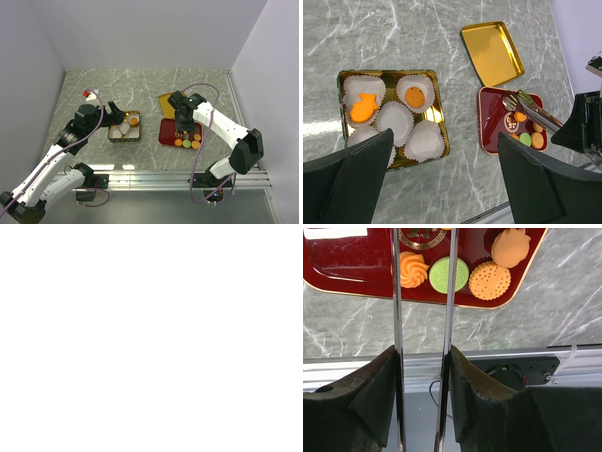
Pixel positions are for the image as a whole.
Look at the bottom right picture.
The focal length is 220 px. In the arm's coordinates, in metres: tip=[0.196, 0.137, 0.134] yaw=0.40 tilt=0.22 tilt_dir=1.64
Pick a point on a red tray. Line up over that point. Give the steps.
Red tray: pixel (333, 259)
Going straight down, the gripper lands at: (419, 277)
Gap right in the picture ≈ -0.089 m
Gap up in the picture ≈ 0.020 m
Picture right, in the arm's axes = (cos(yaw), sin(yaw)) = (cos(0.40), sin(0.40)) = (0.921, 0.389)
Picture up, in the arm's axes = (-sin(yaw), cos(yaw)) = (-0.389, 0.921)
Move = gap right × picture right + gap up × picture up = -0.089 × (0.921, 0.389) + 0.020 × (-0.389, 0.921) = (-0.090, -0.016) m
Target = tip + move = (0.196, 0.137) + (-0.090, -0.016) = (0.106, 0.121) m
Length of the move = √((-0.090)² + (-0.016)²) = 0.091 m
Lined up already (within 0.02 m)? 0.091 ≥ 0.02, so no
